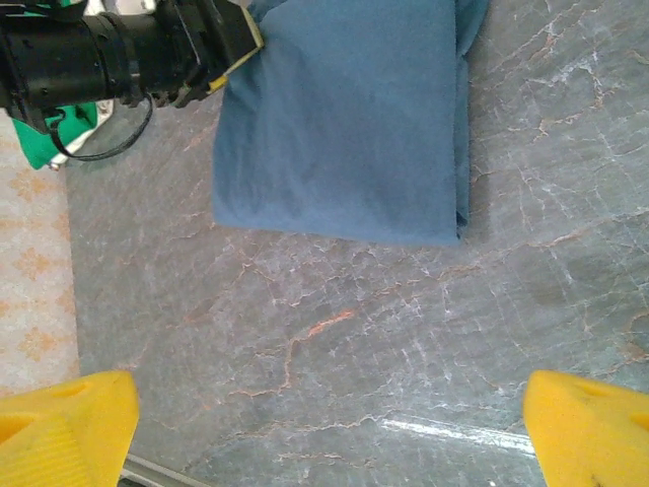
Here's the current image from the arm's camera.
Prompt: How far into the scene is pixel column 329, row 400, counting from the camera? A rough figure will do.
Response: 13 in.

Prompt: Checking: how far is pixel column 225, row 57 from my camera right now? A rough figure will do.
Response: 12 in.

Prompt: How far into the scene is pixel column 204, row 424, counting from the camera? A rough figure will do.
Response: 18 in.

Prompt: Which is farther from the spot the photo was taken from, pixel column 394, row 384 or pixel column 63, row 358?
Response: Pixel column 63, row 358.

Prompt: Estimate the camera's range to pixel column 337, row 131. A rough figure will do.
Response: 11 in.

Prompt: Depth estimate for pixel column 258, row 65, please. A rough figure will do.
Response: 14 in.

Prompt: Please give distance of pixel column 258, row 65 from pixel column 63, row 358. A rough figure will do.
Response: 26 in.

